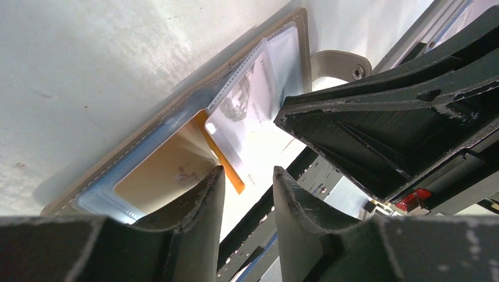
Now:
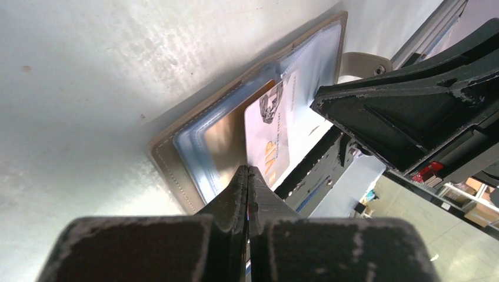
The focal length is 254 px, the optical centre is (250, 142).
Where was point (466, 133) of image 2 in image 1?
[456, 157]
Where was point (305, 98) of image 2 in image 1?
[267, 112]
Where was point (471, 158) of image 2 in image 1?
[463, 187]
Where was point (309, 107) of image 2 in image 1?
[273, 122]
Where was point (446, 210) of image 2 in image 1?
hidden
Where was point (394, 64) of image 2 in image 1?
[394, 57]
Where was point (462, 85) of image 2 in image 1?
[447, 99]
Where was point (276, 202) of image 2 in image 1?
on the gripper
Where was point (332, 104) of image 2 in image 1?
[297, 120]
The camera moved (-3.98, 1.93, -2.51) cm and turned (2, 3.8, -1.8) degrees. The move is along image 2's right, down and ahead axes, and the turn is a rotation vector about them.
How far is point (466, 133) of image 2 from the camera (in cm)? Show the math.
Match in image 1: (456, 157)
Lens distortion: small
Without the rotation = (456, 157) rotated by (-2, -3.8, 1.8) degrees = (429, 171)
Shift in y = 171 − 133 = 38 px
Pixels from centre = 171 − 142 = 29 px
Depth = (focal length × move down − pixels from centre × move ahead) / shift = (254 × 1.93 − 29 × (-2.51)) / 38 = (490.22 − (-72.79)) / 38 = 563.01 / 38 = 14.8 cm
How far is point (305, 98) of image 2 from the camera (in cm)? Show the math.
Match in image 1: (267, 112)
Lens distortion: small
Without the rotation = (267, 112) rotated by (-2, -3.8, 1.8) degrees = (251, 121)
Shift in x = 251 − 305 = -54 px
Pixels from centre = 251 − 250 = 1 px
Depth = (focal length × move right − pixels from centre × move ahead) / shift = (254 × (-3.98) − 1 × (-2.51)) / (-54) = (-1010.92 − (-2.51)) / (-54) = -1008.41 / (-54) = 18.7 cm
